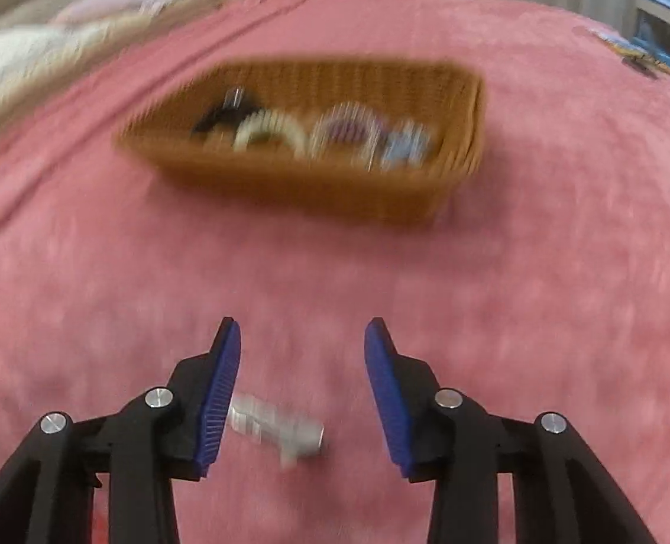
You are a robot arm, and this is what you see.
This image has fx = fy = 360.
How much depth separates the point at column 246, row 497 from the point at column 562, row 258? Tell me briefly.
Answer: 2.7 inches farther.
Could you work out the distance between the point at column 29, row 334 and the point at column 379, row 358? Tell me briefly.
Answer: Around 9.9 inches, point to point.
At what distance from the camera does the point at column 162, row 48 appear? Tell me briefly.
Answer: Around 26.4 inches.
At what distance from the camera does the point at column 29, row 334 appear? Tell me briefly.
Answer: I'd say 7.7 inches.
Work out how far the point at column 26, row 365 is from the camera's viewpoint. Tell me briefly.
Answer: The camera is 7.0 inches from the point at column 26, row 365.
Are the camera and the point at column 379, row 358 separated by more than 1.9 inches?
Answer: yep
